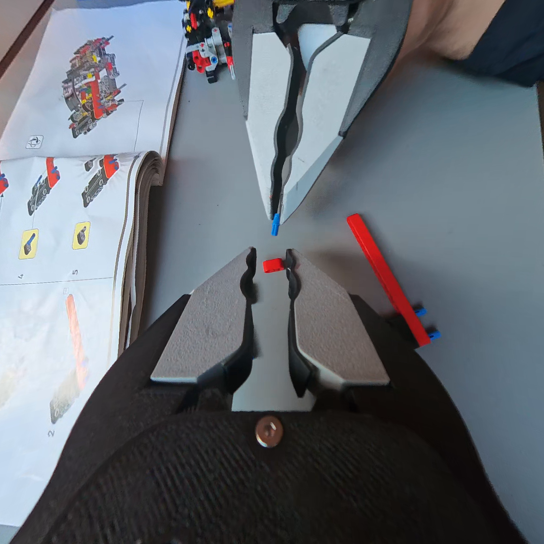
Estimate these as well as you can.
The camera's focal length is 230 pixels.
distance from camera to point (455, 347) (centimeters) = 15.0
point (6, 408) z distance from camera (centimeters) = 16.2
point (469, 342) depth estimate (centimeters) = 15.0
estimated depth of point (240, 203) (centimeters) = 19.8
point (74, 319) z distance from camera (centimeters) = 16.5
